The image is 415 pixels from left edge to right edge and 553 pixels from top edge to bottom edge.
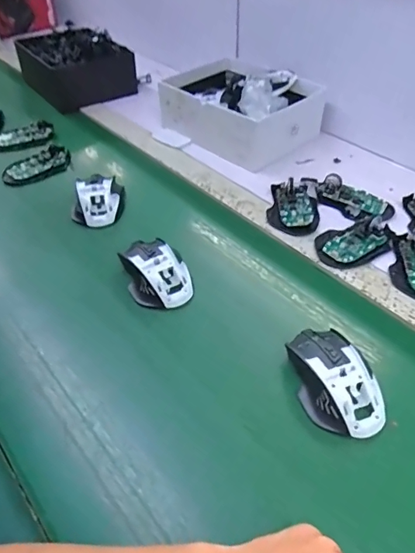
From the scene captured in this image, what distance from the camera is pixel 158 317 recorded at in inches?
19.99

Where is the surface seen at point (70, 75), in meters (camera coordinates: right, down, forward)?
(-0.270, -0.397, 0.864)

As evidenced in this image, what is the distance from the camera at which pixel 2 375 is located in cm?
44.7

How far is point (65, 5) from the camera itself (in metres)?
1.352

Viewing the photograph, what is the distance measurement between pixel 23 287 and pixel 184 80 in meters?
0.518

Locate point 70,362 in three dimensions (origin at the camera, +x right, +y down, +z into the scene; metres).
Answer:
(-0.144, 0.091, 0.461)

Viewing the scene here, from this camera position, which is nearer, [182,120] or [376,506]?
[376,506]

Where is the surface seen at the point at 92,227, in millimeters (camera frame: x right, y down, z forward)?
(-163, -69, 622)

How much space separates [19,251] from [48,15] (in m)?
0.999

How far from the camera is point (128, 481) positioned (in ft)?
1.221

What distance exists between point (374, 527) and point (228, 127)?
60.2 cm

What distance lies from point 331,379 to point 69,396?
0.823 ft

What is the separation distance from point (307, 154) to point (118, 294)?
0.426 metres

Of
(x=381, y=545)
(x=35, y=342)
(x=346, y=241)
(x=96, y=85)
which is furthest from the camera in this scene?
(x=96, y=85)

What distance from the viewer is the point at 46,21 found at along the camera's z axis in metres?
1.259

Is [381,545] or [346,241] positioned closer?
[381,545]

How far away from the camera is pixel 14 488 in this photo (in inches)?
14.67

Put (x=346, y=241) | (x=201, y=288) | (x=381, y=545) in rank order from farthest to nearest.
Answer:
(x=346, y=241) > (x=201, y=288) > (x=381, y=545)

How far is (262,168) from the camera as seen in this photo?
0.740 meters

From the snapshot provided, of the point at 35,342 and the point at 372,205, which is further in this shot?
the point at 372,205

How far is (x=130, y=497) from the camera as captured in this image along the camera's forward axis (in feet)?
1.196

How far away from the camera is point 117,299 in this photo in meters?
0.526

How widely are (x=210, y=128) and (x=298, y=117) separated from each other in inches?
5.99
